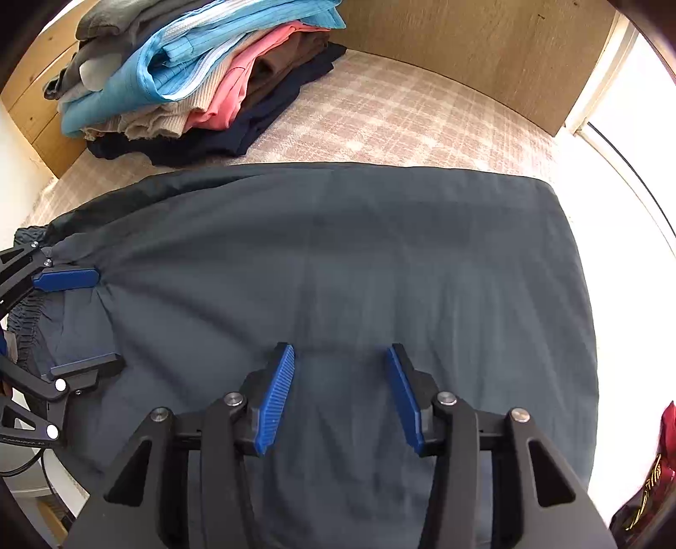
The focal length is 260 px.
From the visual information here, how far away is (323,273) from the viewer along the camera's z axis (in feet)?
0.441

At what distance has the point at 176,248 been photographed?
130 mm

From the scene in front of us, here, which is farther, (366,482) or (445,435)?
(366,482)

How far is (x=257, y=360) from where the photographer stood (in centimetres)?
11.8

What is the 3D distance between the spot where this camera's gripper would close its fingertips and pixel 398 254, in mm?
62

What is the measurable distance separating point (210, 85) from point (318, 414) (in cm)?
20.3

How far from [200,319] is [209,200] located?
7.1 centimetres

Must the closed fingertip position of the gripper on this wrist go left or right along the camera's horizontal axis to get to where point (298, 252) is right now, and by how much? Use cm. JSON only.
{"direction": "left", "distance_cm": 2.4}

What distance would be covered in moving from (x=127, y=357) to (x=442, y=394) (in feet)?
0.529

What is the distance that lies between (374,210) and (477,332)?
9.1cm

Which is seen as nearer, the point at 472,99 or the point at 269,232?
the point at 269,232

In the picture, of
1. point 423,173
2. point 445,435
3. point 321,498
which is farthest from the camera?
point 423,173

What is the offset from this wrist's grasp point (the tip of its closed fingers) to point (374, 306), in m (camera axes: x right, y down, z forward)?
(0.016, -0.025, 0.000)

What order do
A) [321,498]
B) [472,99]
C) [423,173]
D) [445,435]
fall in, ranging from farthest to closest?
[472,99]
[423,173]
[321,498]
[445,435]

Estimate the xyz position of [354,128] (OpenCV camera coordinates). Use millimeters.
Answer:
(12, -130, 190)

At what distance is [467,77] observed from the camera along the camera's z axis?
224mm

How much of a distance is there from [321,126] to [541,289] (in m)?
0.210

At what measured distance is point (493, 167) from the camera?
0.600 feet

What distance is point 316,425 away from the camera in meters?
0.109

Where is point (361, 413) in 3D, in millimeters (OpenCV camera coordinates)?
(10, 62, 112)

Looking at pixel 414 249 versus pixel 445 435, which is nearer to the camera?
pixel 445 435

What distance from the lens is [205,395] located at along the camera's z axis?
109 millimetres

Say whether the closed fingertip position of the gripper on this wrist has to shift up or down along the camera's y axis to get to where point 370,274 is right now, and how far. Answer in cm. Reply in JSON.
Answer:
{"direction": "up", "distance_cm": 4.1}

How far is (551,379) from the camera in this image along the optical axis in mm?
114

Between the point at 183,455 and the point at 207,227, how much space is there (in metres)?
0.118

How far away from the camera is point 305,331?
0.124 m

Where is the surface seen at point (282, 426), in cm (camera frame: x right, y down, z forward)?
(-2.7, 6.8, 10.8)
